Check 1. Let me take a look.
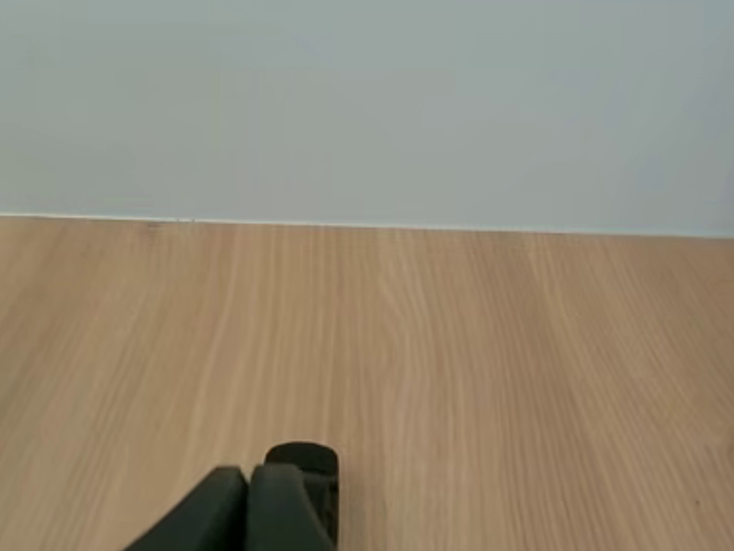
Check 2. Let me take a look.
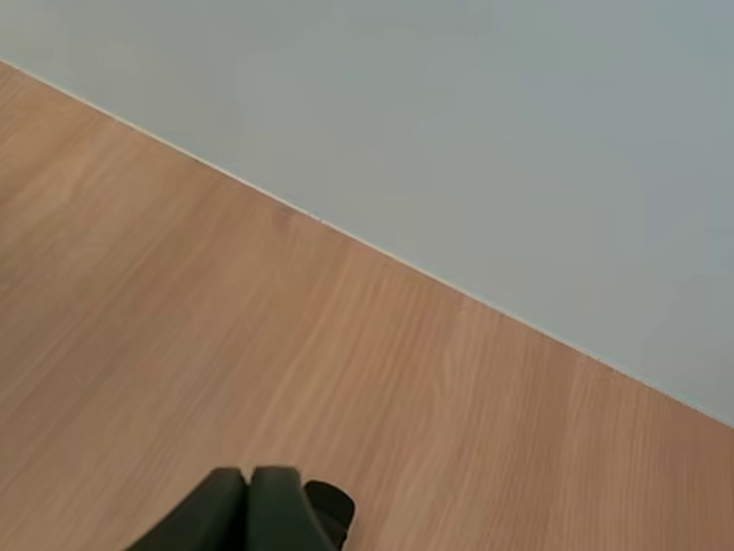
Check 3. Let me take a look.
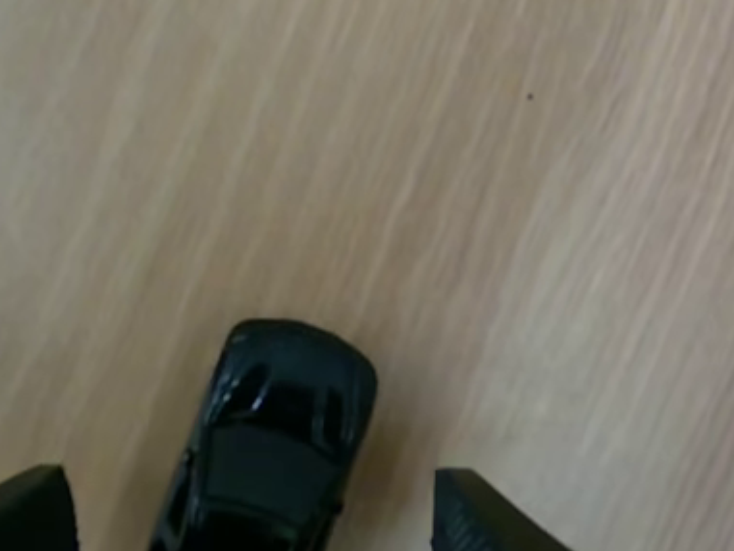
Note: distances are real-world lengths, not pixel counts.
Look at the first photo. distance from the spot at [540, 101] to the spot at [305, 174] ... 132 millimetres
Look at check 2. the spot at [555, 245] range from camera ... 454 millimetres
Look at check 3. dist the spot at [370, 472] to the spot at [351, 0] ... 88 millimetres
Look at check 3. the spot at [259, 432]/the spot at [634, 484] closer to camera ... the spot at [259, 432]
